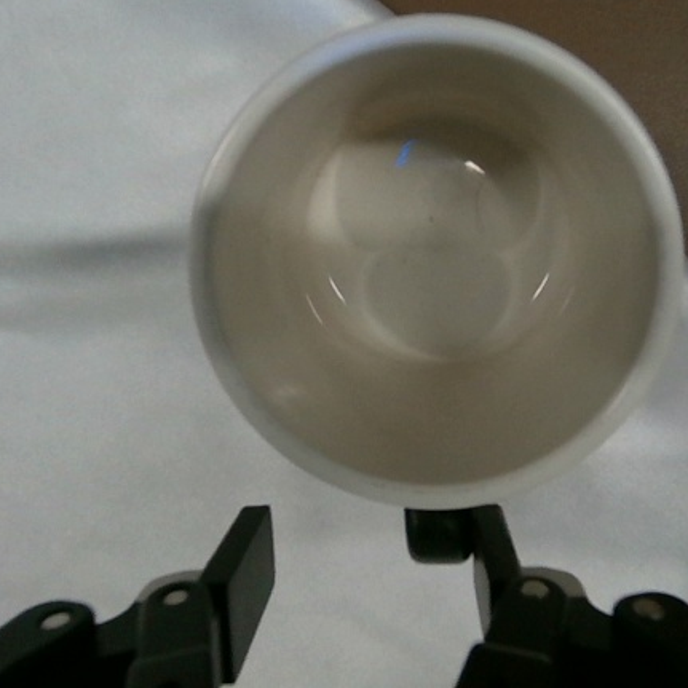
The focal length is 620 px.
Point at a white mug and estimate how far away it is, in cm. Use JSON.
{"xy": [438, 225], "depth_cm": 19.1}
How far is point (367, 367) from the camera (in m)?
0.183
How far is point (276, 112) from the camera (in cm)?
15.0
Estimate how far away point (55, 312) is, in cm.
22.7
